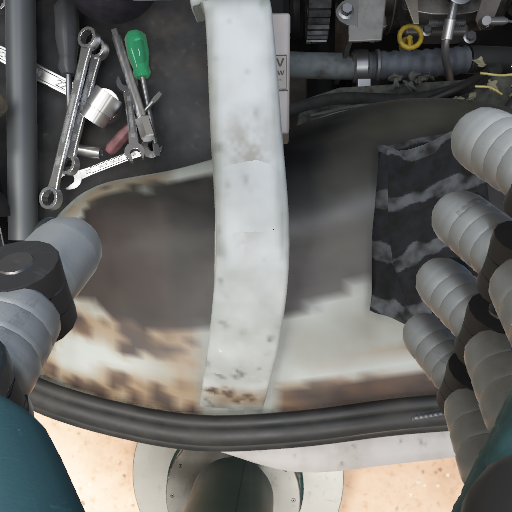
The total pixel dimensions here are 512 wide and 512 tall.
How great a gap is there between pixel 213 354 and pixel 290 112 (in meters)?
0.299

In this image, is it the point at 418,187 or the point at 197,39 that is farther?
the point at 197,39

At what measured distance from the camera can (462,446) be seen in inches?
4.97

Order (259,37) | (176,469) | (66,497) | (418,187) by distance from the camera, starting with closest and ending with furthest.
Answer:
1. (66,497)
2. (259,37)
3. (418,187)
4. (176,469)

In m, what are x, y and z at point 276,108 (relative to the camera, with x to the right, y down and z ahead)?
(0.012, -0.089, 0.294)

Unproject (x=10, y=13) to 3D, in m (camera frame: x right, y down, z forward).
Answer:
(-0.236, -0.233, 0.470)

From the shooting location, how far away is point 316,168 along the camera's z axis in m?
0.412

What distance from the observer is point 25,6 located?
472 mm

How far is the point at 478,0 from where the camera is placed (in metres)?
0.519

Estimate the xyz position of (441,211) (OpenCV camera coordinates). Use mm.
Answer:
(50, -12, 131)

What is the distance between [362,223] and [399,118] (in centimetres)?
10.4

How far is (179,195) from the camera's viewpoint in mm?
422

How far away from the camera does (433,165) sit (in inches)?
15.31

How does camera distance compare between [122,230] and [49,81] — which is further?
[49,81]

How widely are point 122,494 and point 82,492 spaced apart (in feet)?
0.320

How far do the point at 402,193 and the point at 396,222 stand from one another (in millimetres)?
23

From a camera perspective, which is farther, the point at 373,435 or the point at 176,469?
the point at 176,469

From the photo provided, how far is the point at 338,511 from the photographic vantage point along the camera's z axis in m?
1.092

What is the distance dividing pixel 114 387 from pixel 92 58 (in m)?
0.322

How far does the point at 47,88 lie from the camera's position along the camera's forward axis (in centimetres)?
50.6

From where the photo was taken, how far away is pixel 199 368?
0.417 m

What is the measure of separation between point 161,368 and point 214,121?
0.225 metres

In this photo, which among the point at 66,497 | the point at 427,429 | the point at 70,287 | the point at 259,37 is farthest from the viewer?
the point at 427,429
